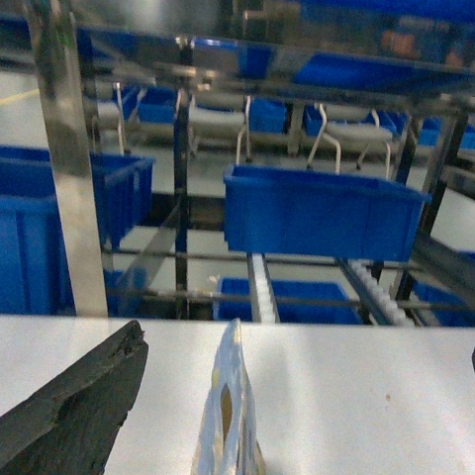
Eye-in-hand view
How far does the hand have to reach forward to get level with the pale bluish-white bag at pixel x=229, y=450, in centimeters? Number only. 4.4
Where's the pale bluish-white bag at pixel x=229, y=450 relative to the claw, left or right? left
